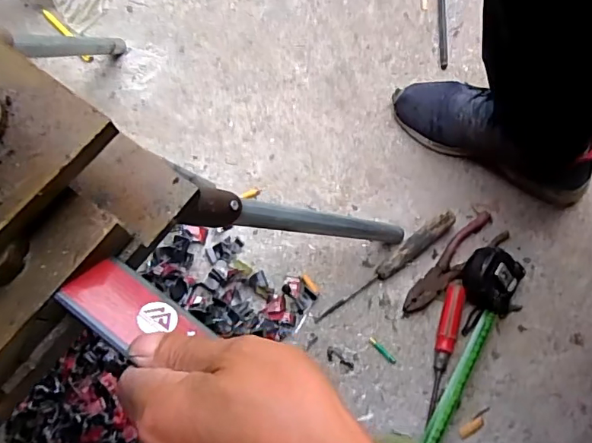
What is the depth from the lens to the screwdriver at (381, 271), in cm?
64.5
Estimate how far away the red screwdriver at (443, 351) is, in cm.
60.9
